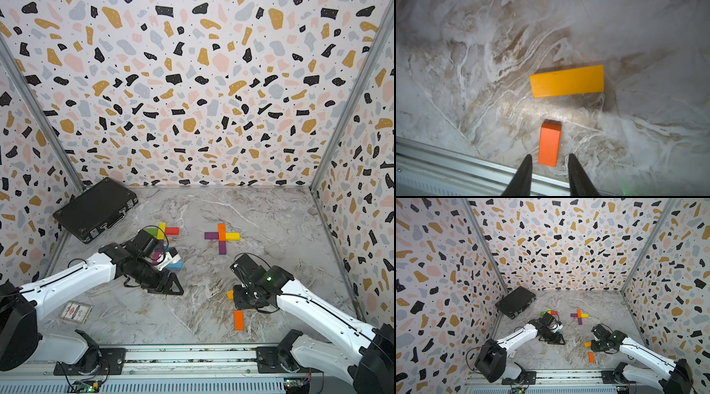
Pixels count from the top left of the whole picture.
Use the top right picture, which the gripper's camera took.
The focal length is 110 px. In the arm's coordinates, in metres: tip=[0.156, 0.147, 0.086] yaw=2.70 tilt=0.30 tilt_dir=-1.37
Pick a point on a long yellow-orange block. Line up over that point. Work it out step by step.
Long yellow-orange block: pixel (566, 81)
Where the gripper would land: (560, 121)
Gap right in the picture ≈ 0.009 m
Gap up in the picture ≈ 0.058 m
Picture right, in the arm's axes = (cos(yaw), sin(yaw)) = (cos(2.70), sin(2.70)) = (-0.904, 0.427)
Picture up, in the arm's axes = (-sin(yaw), cos(yaw)) = (-0.427, -0.904)
Move = gap right × picture right + gap up × picture up = 0.009 × (-0.904, 0.427) + 0.058 × (-0.427, -0.904) = (-0.033, -0.049) m
Goal = tip + move = (0.156, 0.147) + (-0.033, -0.049) = (0.123, 0.098) m
Length of the move = √((-0.033)² + (-0.049)²) = 0.059 m
Lined up already (within 0.02 m)? 0.059 ≥ 0.02, so no
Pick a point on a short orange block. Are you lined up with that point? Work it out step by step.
Short orange block: pixel (549, 144)
Where the gripper would land: (560, 121)
Gap right in the picture ≈ -0.013 m
Gap up in the picture ≈ -0.028 m
Picture right, in the arm's axes = (cos(yaw), sin(yaw)) = (cos(2.70), sin(2.70)) = (-0.904, 0.427)
Picture up, in the arm's axes = (-sin(yaw), cos(yaw)) = (-0.427, -0.904)
Move = gap right × picture right + gap up × picture up = -0.013 × (-0.904, 0.427) + (-0.028) × (-0.427, -0.904) = (0.024, 0.020) m
Goal = tip + move = (0.156, 0.147) + (0.024, 0.020) = (0.180, 0.167) m
Length of the move = √(0.024² + 0.020²) = 0.031 m
Lined up (within 0.02 m)? 0.031 ≥ 0.02, so no
